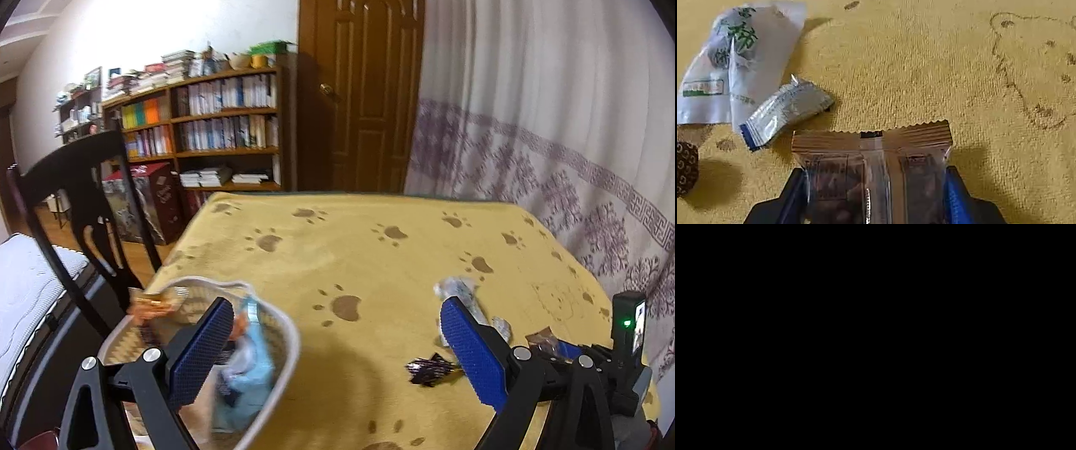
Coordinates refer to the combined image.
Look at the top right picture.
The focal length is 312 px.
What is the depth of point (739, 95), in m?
0.17
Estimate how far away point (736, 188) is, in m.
0.14
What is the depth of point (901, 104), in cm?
16.3
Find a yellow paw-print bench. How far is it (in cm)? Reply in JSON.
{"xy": [978, 65], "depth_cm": 17.3}
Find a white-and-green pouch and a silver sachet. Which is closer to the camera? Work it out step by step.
White-and-green pouch: at (740, 59), depth ≈ 17.5 cm
Silver sachet: at (786, 109), depth ≈ 15.3 cm
Comparison: 15.3 < 17.5
Answer: silver sachet
